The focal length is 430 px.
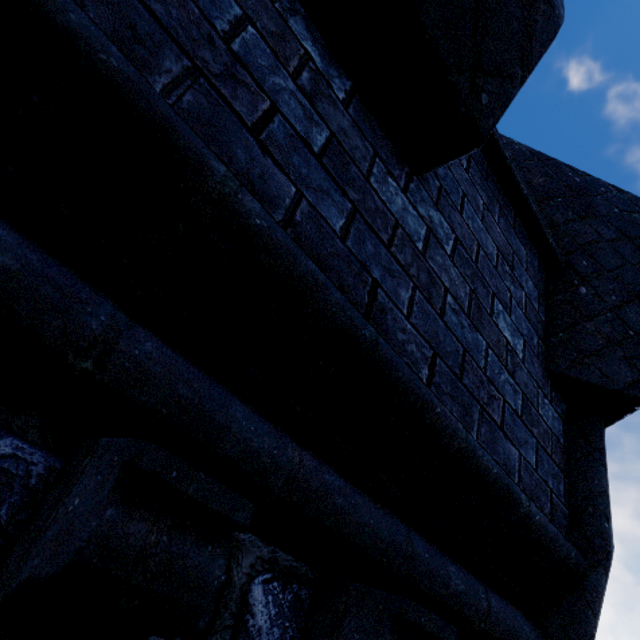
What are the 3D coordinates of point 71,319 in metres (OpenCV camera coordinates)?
(-0.43, 0.00, 0.72)

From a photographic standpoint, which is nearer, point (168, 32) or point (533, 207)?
point (168, 32)

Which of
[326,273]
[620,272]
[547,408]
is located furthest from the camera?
[620,272]

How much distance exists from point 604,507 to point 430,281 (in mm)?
1590

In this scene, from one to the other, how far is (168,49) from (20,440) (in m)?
0.96

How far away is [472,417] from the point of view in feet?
5.39

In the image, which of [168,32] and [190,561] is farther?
[168,32]

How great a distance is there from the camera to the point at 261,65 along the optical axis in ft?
3.72

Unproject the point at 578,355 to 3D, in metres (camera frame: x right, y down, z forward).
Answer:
(1.41, 0.19, 2.46)

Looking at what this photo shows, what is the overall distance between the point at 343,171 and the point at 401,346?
57 cm

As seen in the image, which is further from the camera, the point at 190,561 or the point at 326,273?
the point at 326,273

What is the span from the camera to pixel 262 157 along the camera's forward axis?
3.50 feet

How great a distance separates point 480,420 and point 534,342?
2.92 feet

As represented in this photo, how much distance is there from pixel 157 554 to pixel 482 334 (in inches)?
59.0

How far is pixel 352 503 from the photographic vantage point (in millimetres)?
1164

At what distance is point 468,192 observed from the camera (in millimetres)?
2087

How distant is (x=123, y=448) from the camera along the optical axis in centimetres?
87

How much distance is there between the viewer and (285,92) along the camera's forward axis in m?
1.19

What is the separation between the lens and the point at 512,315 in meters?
2.20

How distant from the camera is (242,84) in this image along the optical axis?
107cm

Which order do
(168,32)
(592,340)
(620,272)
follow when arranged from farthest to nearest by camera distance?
(620,272) → (592,340) → (168,32)

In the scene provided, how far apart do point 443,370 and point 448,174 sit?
0.93 metres

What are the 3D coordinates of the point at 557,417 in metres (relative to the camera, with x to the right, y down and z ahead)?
(1.26, 0.52, 2.39)
